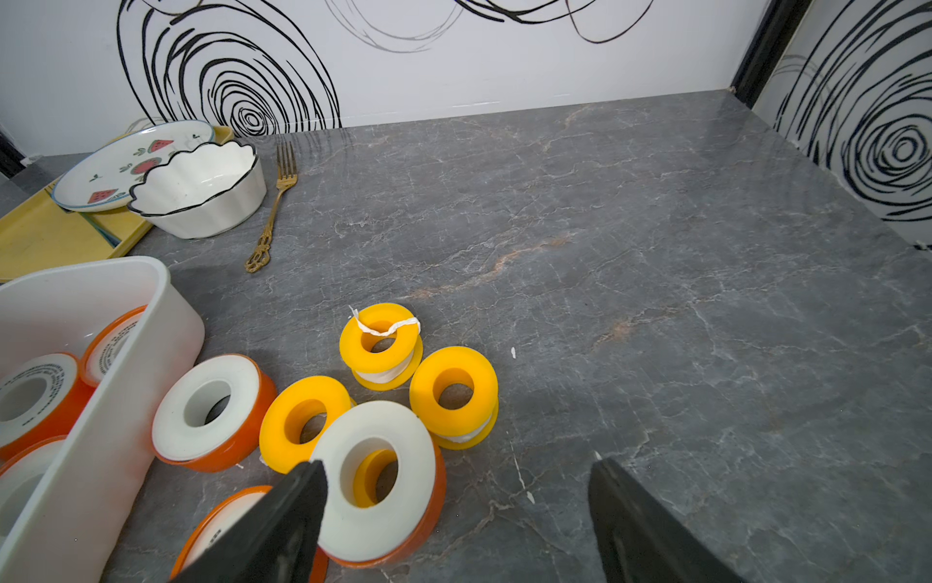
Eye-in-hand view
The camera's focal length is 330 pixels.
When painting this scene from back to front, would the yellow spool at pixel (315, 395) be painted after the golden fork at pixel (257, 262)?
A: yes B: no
A: yes
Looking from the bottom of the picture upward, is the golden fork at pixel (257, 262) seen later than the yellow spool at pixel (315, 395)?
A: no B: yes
B: yes
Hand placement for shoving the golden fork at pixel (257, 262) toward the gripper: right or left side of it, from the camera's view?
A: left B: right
A: left
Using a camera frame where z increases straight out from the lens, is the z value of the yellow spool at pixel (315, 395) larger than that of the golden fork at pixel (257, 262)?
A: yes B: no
B: no
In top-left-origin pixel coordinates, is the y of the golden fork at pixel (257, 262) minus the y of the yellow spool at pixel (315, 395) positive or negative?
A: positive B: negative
B: negative
